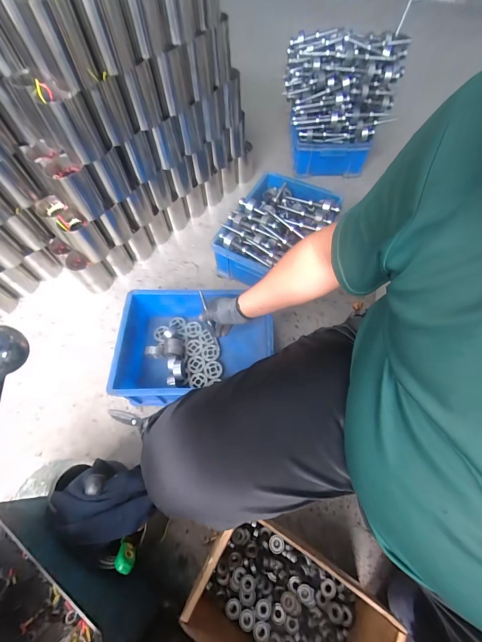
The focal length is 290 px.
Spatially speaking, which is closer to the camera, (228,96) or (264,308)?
(264,308)

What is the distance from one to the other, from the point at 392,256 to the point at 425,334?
0.228 feet

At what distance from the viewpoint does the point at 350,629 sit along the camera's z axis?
0.545 m

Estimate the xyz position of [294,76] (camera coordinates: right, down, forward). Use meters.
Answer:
(0.191, -0.880, 1.038)

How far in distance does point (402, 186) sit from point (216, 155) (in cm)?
94.1

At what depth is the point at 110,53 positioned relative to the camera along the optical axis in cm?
59.5

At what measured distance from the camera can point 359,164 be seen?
1.136m

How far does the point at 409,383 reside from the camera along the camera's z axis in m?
0.264

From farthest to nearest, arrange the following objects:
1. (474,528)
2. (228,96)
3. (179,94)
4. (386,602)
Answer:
(228,96) > (179,94) > (386,602) > (474,528)

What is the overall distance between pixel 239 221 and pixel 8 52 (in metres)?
0.617

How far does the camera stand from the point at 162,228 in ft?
3.403

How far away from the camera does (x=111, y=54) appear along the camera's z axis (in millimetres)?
596

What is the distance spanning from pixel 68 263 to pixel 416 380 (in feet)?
3.243

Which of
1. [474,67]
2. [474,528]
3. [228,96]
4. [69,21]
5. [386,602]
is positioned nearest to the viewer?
[474,528]

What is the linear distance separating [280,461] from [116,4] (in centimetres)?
84.8

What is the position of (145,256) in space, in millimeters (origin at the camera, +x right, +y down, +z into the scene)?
(-343, -233, 1035)

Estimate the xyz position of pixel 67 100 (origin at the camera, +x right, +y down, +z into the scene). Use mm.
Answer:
(-359, -455, 595)

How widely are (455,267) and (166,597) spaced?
78.6cm

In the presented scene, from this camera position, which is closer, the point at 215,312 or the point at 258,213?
the point at 215,312

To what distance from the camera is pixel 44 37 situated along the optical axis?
529 millimetres

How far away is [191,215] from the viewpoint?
3.580 feet

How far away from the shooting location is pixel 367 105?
0.984 m

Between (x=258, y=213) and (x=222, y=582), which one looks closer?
(x=222, y=582)
